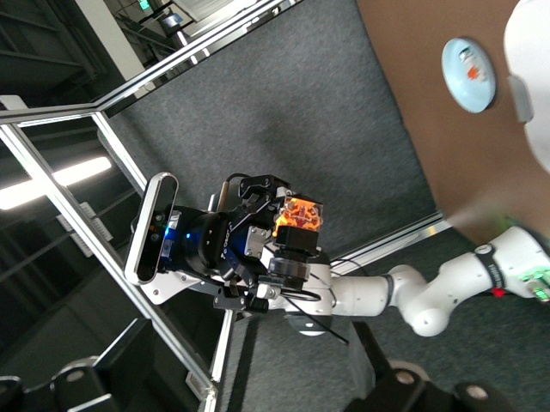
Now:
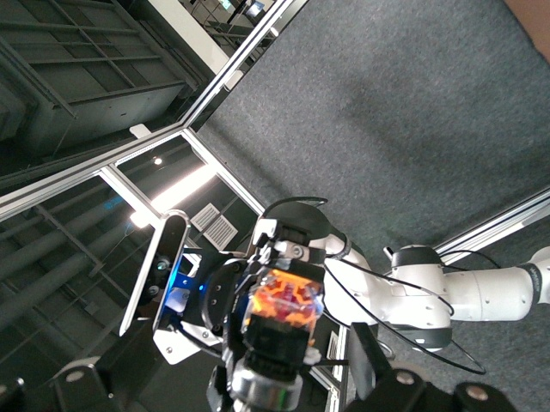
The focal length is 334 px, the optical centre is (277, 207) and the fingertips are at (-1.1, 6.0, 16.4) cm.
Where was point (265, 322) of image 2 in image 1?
[291, 229]
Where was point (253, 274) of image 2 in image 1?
[253, 212]
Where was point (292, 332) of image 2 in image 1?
[307, 233]
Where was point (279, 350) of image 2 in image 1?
[300, 244]
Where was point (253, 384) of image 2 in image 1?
[284, 264]
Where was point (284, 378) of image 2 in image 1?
[302, 260]
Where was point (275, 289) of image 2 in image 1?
[294, 210]
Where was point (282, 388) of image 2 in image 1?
[302, 265]
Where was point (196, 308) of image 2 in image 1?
[181, 254]
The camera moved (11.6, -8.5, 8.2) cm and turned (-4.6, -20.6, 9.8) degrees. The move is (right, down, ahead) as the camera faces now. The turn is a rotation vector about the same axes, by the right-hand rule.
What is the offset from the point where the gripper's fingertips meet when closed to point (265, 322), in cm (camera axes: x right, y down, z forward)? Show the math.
Match in image 1: (291, 229)
Lens distortion: small
With the camera's turn undone = (291, 229) rotated by (4.6, 20.6, -9.8) degrees = (420, 189)
Disparity in x = 420 - 265 = 155 px
Pixels from centre = 420 - 277 = 143 px
Depth = (focal length * move right - pixels from centre * move ahead) / disparity = (334 * 11.6 - 143 * 8.2) / 155 = (3874.4 - 1172.6) / 155 = 2701.8 / 155 = 17.4 cm
Right of the camera = (x - centre x) * depth / focal length = (265 - 277) * 17.4 / 334 = -0.6 cm
Down from the camera = (y - centre y) * depth / focal length = (322 - 207) * 17.4 / 334 = 6.0 cm
Offset = (right, down, depth) - fingertips = (-0.6, 6.0, 17.4) - (-1.1, 6.0, 16.4) = (0.5, 0.0, 1.0) cm
Between the fingers? maybe
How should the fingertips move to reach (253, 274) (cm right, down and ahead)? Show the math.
Match in image 1: (253, 212)
Lens distortion: small
With the camera's turn undone = (253, 212) rotated by (4.6, 20.6, -9.8) degrees = (374, 178)
Disparity in x = 374 - 253 = 121 px
Pixels from centre = 374 - 277 = 97 px
Depth = (focal length * move right - pixels from centre * move ahead) / disparity = (334 * 11.6 - 97 * 8.2) / 121 = (3874.4 - 795.4) / 121 = 3079 / 121 = 25.4 cm
Right of the camera = (x - centre x) * depth / focal length = (253 - 277) * 25.4 / 334 = -1.8 cm
Down from the camera = (y - centre y) * depth / focal length = (274 - 207) * 25.4 / 334 = 5.1 cm
Offset = (right, down, depth) - fingertips = (-1.8, 5.1, 25.4) - (-1.1, 6.0, 16.4) = (-0.7, -0.9, 9.0) cm
Between the fingers? no
